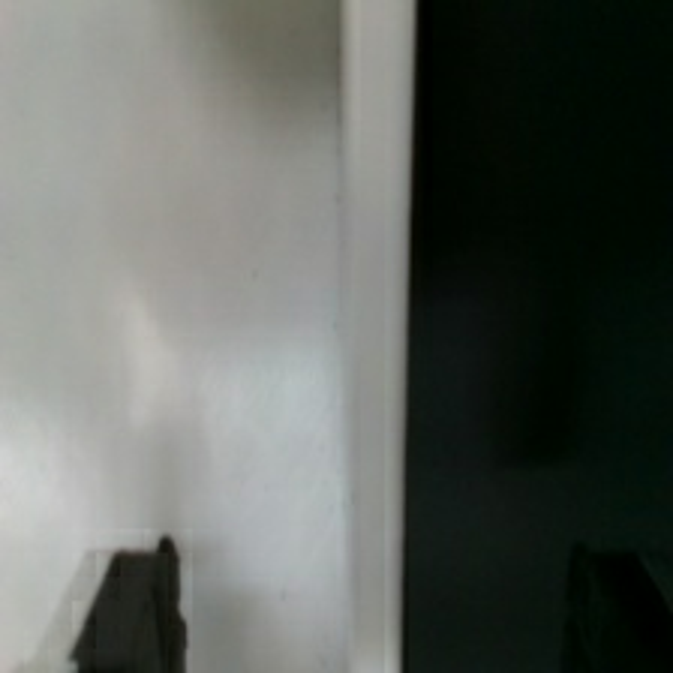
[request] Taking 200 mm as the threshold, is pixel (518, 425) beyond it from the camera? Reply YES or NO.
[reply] NO
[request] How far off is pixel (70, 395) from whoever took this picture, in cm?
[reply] about 8.1 cm
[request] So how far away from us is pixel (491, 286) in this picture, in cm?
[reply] about 8.6 cm
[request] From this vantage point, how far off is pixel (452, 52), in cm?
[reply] about 7.7 cm
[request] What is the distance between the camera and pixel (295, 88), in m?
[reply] about 0.072 m
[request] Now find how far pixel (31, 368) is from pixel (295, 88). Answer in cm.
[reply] about 5.2 cm
